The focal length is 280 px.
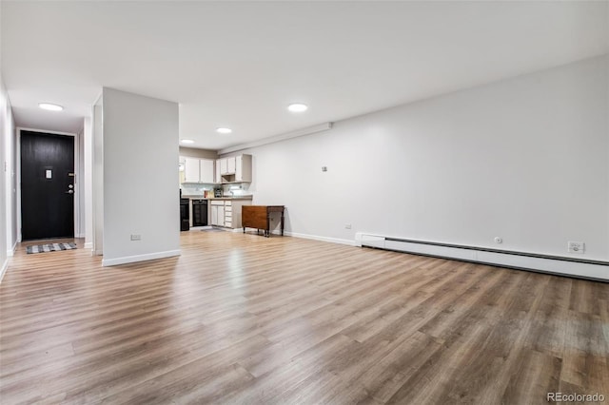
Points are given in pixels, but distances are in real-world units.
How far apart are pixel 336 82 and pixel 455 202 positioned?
2.47 m

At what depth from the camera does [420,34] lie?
264 cm

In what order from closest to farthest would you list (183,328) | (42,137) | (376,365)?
(376,365) → (183,328) → (42,137)

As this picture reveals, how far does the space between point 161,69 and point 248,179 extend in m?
4.72

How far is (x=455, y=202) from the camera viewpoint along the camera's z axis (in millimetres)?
4176

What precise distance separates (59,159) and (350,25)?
7.11 metres

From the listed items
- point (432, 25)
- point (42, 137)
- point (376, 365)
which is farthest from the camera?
point (42, 137)

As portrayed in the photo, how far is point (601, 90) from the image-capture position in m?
3.09

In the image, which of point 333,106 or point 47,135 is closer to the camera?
point 333,106

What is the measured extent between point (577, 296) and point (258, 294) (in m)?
3.02

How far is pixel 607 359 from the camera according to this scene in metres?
1.60

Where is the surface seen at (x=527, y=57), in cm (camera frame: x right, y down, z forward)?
(249, -162, 312)

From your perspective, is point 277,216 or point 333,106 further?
point 277,216

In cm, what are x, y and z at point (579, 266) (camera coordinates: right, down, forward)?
(311, 73, 315)

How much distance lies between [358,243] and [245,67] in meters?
3.60

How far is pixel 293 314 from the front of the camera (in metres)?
2.23

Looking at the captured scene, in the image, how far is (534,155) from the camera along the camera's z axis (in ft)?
11.5

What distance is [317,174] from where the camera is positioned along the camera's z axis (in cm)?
622

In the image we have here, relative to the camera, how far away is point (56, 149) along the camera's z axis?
6301 millimetres

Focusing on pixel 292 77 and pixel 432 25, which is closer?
pixel 432 25

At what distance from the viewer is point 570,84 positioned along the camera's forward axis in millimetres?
3281

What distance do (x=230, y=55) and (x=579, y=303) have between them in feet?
13.3

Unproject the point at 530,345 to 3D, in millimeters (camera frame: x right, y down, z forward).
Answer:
(1428, 905, 1766)
